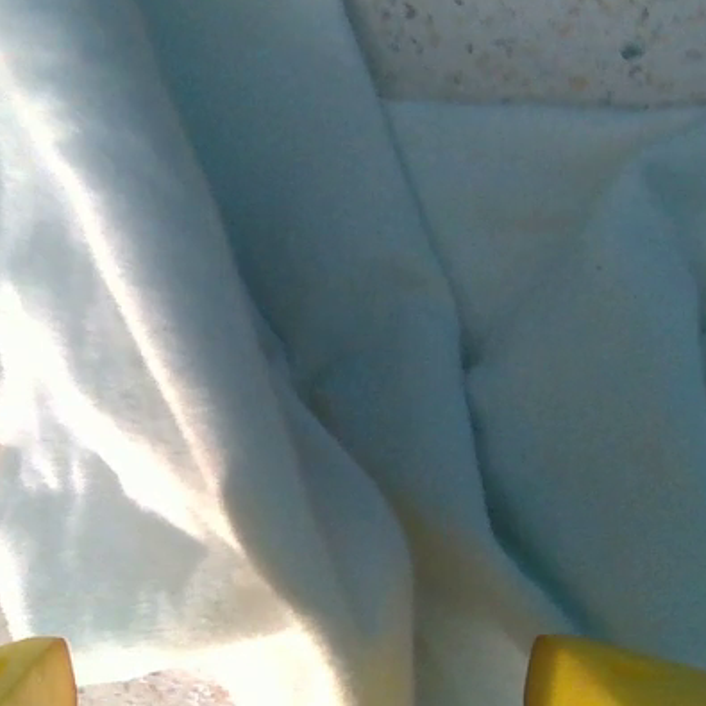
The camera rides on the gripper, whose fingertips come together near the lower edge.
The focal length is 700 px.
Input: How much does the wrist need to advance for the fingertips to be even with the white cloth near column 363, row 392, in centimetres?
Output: The white cloth near column 363, row 392: 6.0cm.
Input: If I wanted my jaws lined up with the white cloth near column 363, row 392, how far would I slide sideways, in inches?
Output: Around 0.5in right.
